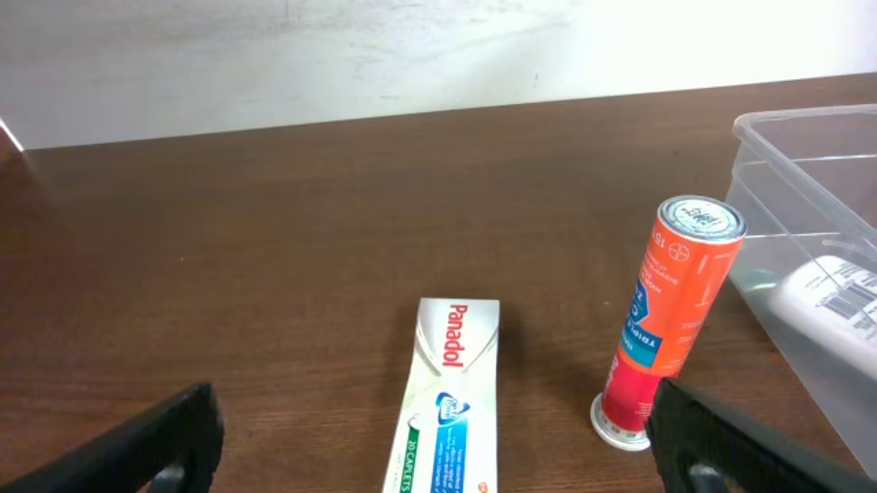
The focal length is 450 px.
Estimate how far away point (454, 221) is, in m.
0.394
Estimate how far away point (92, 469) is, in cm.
6.1
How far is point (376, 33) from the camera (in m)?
0.529
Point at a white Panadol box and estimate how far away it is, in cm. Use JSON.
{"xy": [443, 456], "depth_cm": 20.3}
